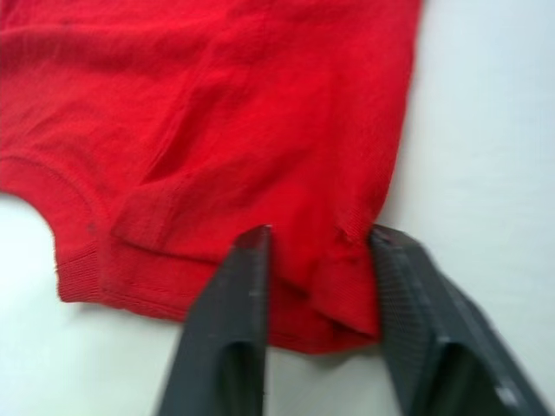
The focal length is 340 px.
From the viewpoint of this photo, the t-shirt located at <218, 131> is 121mm away.
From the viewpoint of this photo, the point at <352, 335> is 82mm away.
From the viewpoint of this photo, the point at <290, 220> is 96mm away.
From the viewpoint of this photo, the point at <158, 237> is 107mm away.
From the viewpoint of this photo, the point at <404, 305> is 67mm away.
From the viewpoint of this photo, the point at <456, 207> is 93mm away.
